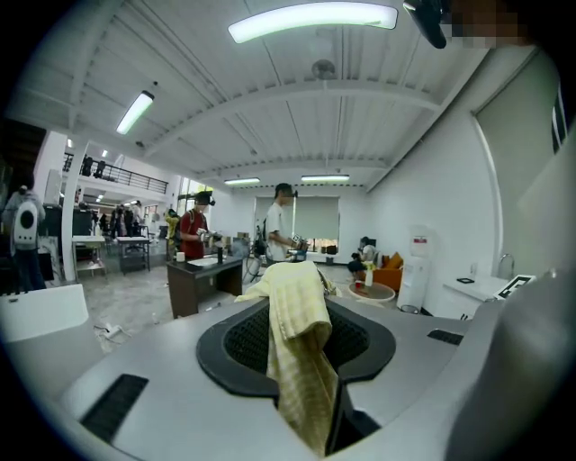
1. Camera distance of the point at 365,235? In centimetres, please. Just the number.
435.2
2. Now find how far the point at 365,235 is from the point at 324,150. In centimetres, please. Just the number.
320.8
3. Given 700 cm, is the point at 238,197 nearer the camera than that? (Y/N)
Y
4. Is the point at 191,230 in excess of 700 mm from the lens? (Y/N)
Y
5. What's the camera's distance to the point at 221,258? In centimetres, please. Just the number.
133.3
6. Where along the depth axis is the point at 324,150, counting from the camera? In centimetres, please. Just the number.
251.4
